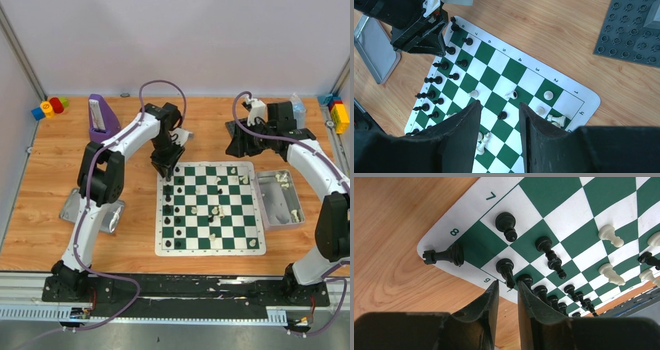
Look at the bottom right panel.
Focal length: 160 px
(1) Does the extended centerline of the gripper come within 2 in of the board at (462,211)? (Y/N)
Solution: N
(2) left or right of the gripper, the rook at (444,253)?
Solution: Left
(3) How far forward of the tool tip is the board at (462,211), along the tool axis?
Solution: 1.6 cm
